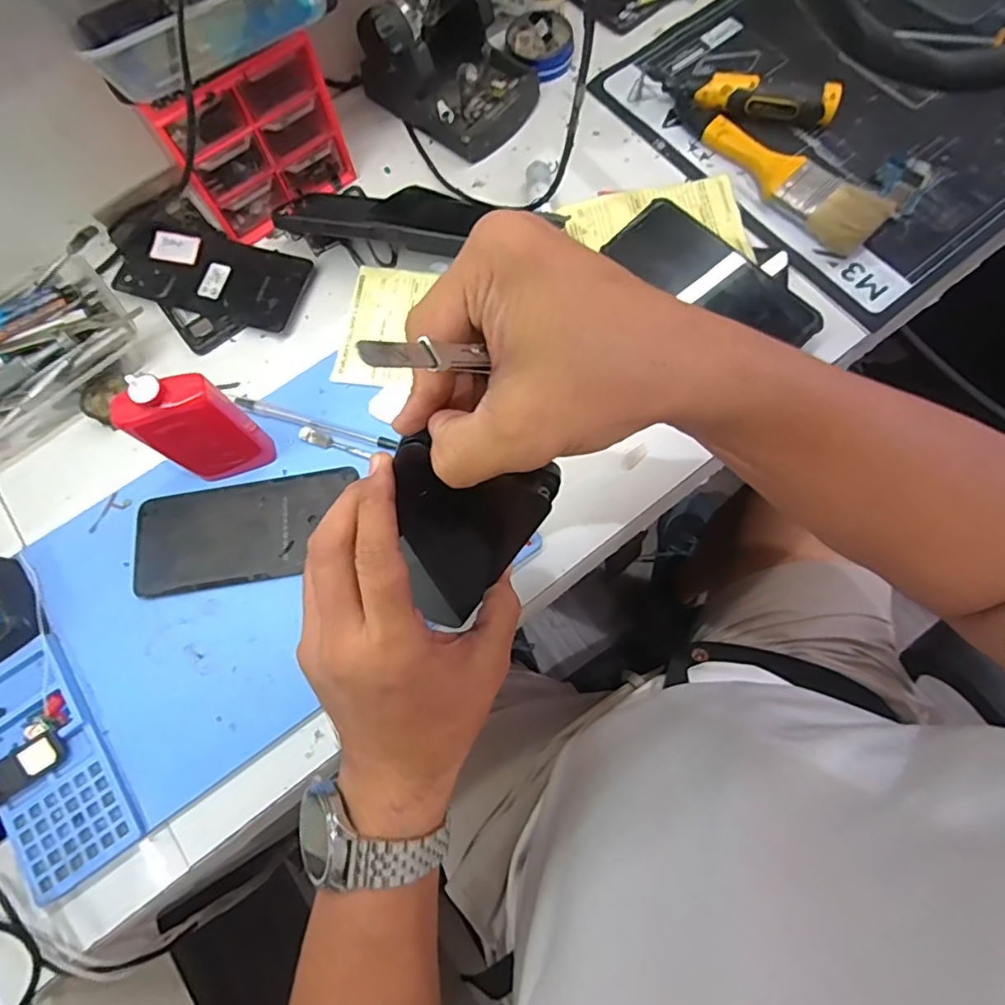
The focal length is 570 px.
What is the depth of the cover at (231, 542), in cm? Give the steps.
Opposite edges: (136, 516), (357, 479)
True size across the view: about 15.8 cm
Size in the image = sqrt((357 - 136)^2 + (516 - 479)^2) = 224 px
Distance = focal length * true size / size in the image = 570 * 15.8 / 224 = 40.2 cm
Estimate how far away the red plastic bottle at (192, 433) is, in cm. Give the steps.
Opposite edges: (127, 380), (270, 463)
True size across the view: about 10.9 cm
Size in the image = sqrt((270 - 127)^2 + (463 - 380)^2) = 165 px
Distance = focal length * true size / size in the image = 570 * 10.9 / 165 = 37.7 cm
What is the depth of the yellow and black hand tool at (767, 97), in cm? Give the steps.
Opposite edges: (693, 93), (839, 107)
True size across the view: about 12.6 cm
Size in the image = sqrt((839 - 693)^2 + (107 - 93)^2) = 147 px
Distance = focal length * true size / size in the image = 570 * 12.6 / 147 = 48.9 cm
